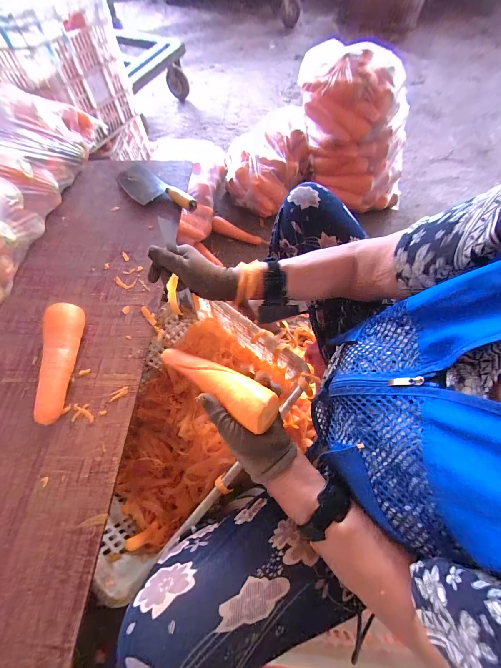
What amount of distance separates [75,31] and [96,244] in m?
0.547

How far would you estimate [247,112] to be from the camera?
1.288 metres

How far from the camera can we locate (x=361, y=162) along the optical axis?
2.806 ft

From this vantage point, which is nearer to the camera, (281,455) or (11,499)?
(281,455)

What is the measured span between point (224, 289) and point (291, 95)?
56.03 inches

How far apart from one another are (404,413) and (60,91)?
0.995 m

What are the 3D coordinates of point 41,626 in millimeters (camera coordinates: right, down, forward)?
(-265, 370, 327)

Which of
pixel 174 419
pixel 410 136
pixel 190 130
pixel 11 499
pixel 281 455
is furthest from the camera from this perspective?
pixel 190 130

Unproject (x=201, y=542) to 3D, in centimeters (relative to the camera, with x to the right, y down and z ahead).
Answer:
(-6.2, 26.3, 32.5)

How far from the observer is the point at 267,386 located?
33.9cm

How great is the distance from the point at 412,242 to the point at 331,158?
770 millimetres

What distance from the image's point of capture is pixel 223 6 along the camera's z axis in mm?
1507

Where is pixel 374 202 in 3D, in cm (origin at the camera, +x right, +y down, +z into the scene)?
(45.7, -48.4, 95.0)

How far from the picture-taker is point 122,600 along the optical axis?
0.401m

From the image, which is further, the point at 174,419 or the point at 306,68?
the point at 306,68

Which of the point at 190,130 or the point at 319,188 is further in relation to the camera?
the point at 190,130

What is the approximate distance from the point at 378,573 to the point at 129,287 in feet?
1.933

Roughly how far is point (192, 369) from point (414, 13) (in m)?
2.271

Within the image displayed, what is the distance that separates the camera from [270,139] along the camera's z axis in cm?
92.6

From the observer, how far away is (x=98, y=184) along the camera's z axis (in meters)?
0.673

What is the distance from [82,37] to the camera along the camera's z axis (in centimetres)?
66.0

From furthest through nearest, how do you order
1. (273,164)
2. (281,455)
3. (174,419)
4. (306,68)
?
(273,164) → (306,68) → (174,419) → (281,455)

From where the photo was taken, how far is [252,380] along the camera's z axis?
0.346 m
